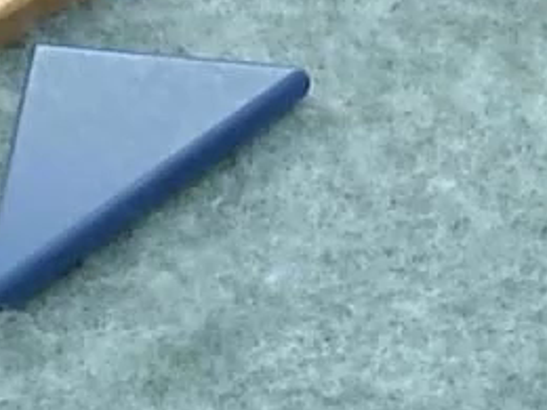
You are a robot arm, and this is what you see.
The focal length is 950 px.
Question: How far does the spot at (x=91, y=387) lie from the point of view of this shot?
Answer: About 15.6 centimetres

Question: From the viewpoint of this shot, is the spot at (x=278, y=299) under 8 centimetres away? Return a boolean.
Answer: False

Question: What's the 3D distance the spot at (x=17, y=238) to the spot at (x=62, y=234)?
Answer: About 0.7 centimetres

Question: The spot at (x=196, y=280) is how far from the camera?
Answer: About 16.2 centimetres

